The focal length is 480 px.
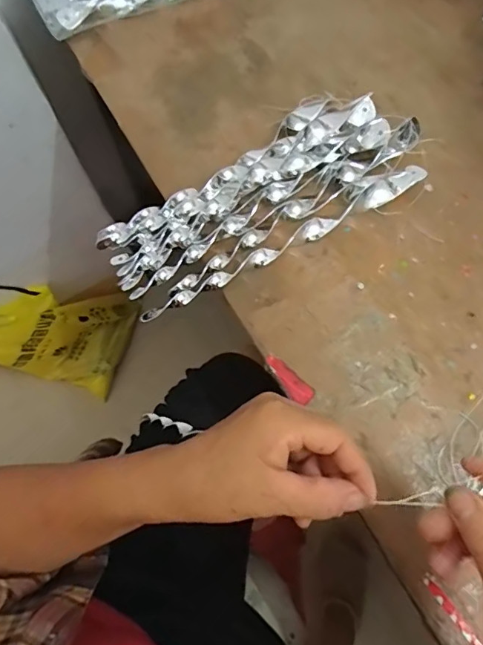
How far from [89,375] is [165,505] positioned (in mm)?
881

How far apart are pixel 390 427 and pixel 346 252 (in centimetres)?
15.7

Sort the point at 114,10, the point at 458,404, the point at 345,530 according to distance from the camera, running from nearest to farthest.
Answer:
the point at 458,404, the point at 114,10, the point at 345,530

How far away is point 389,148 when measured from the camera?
446 millimetres

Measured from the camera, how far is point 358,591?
958 millimetres

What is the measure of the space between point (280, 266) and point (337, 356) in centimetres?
9.7

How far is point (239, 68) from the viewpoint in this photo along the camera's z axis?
1.711ft

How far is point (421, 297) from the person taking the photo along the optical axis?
1.379 ft

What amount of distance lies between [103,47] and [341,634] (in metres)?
1.028

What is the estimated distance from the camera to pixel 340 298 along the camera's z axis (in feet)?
1.391

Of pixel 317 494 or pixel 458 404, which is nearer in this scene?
pixel 317 494

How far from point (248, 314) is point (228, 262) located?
0.168ft

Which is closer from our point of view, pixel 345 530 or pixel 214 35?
pixel 214 35

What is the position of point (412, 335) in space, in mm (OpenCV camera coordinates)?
(145, 10, 409)

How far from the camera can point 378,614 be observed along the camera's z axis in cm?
92.5

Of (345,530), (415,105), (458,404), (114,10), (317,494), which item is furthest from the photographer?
(345,530)

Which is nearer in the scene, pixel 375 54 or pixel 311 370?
pixel 311 370

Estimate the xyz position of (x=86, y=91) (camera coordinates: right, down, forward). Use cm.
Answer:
(-27.7, -41.2, 81.1)

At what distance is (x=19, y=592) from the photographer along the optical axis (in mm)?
294

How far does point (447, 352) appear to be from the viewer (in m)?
0.404

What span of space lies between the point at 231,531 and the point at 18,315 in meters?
0.682

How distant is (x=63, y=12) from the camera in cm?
52.1

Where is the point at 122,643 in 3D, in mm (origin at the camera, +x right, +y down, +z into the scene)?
(-73, 193, 308)
